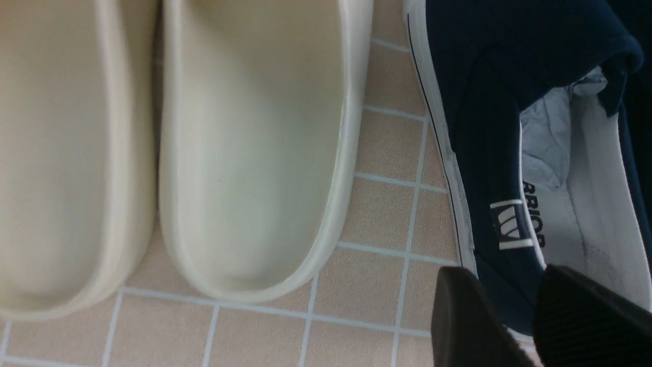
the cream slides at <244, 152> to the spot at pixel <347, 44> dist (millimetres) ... 75
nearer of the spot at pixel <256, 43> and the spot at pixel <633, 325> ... spot at pixel <633, 325>
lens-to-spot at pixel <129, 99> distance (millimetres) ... 215
